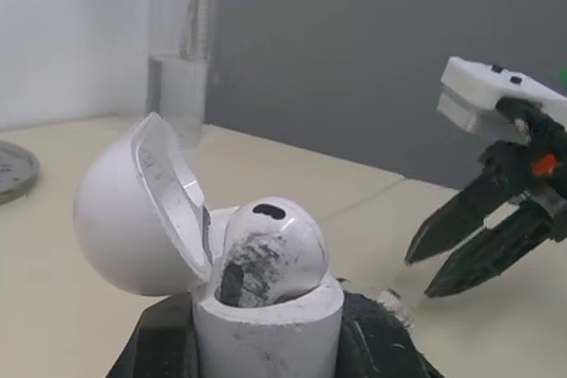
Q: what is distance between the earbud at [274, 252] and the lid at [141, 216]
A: 0.7 inches
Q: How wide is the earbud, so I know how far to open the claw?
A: 0.5 inches
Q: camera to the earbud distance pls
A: 2.9 inches
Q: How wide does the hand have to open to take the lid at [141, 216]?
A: 0.7 inches
